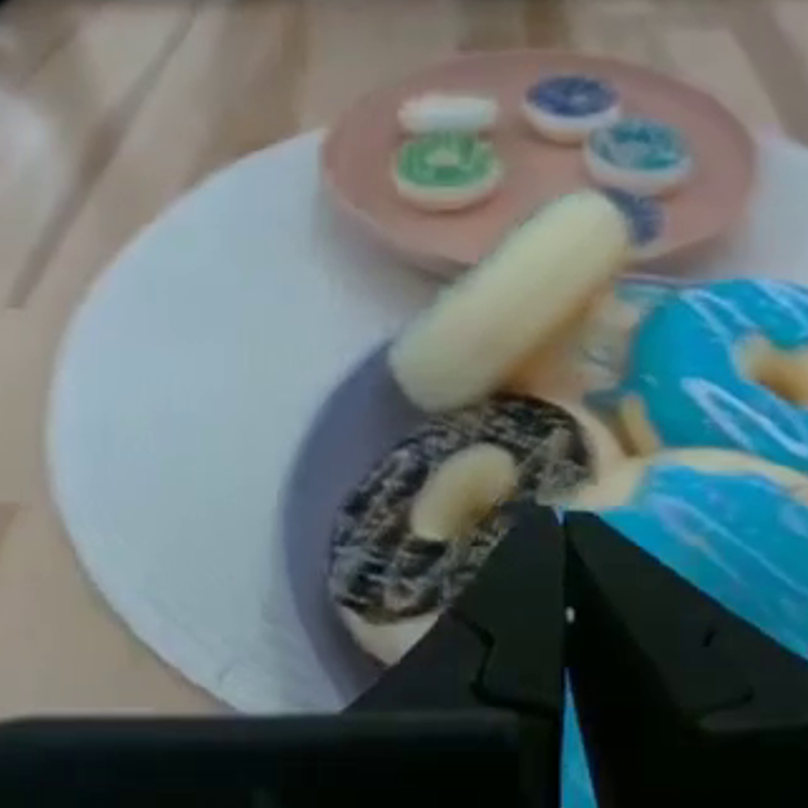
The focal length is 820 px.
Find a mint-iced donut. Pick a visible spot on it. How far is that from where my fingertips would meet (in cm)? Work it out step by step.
Where the fingertips would meet: at (559, 540), depth ≈ 10.9 cm
Mint-iced donut: at (446, 167), depth ≈ 36.5 cm
Forward = object depth − fingertip depth = 36.5 − 10.9 = 25.6 cm
Right of the fingertips ≈ -2.5 cm
Down from the fingertips ≈ -12.3 cm
Straight-line distance = √(forward² + right² + down²) = √(25.6² + (-2.5)² + (-12.3)²) = 28.5 cm
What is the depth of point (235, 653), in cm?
22.0
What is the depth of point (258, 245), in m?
0.35
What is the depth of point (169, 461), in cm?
26.7
